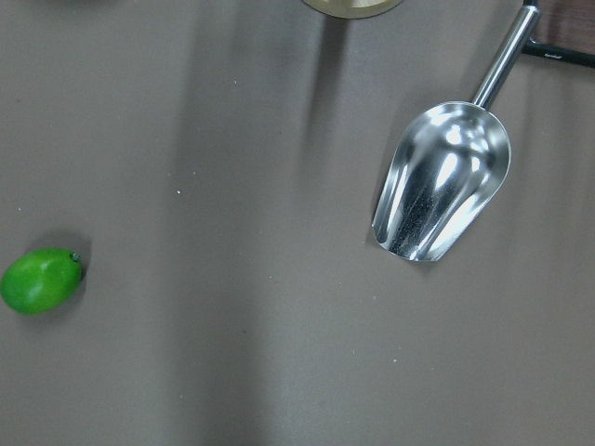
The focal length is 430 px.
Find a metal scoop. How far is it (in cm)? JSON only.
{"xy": [443, 180], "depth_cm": 39.0}
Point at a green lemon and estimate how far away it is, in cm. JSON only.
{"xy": [41, 281], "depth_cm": 37.0}
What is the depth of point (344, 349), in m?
0.416
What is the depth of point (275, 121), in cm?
41.5
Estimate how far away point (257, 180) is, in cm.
41.5
